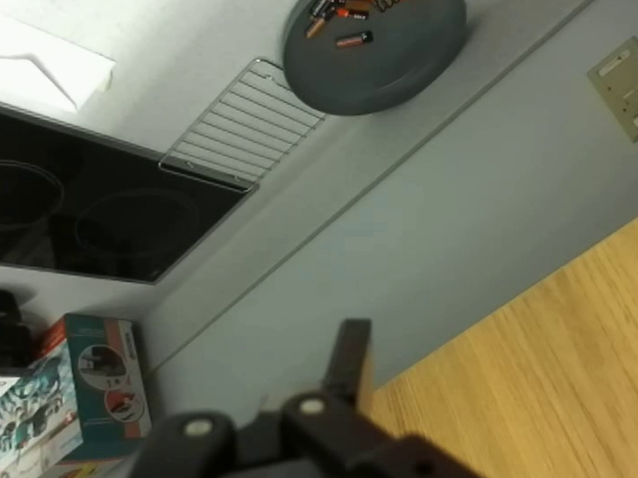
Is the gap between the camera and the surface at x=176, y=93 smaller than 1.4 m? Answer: Yep.
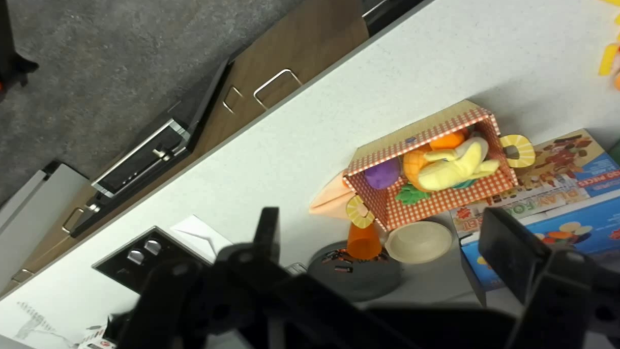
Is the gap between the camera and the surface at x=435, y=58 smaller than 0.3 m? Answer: Nope.
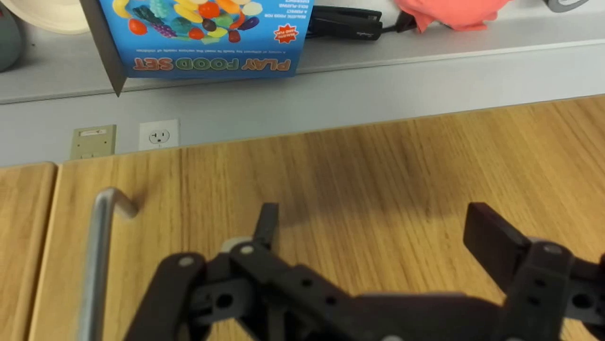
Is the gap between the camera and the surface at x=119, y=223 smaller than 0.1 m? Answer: Nope.
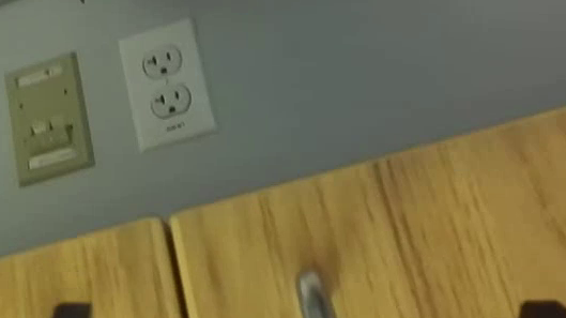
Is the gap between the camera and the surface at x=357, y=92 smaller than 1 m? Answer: Yep.
